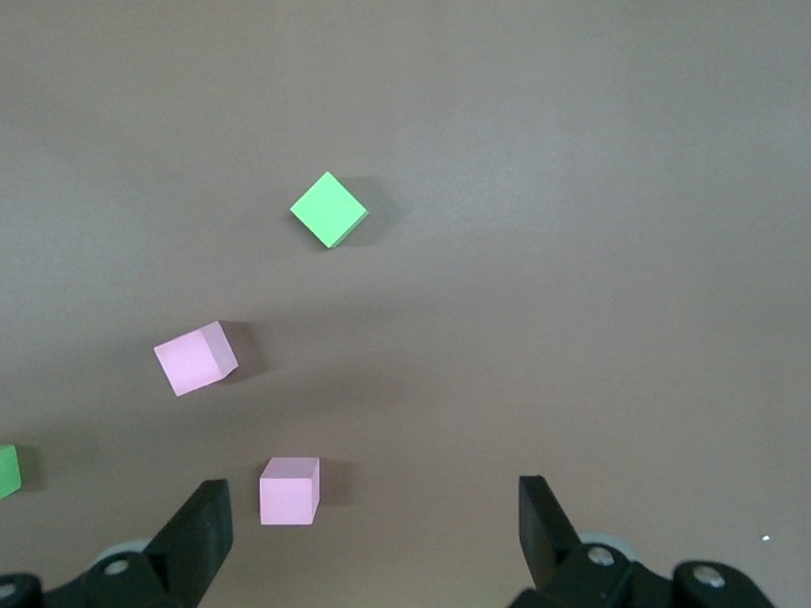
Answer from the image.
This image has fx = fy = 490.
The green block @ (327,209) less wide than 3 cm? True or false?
false

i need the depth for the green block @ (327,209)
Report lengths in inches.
Somewhere near 21.5 in.

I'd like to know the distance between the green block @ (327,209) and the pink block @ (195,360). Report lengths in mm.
About 228 mm apart.

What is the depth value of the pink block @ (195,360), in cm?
Close to 55.6 cm.

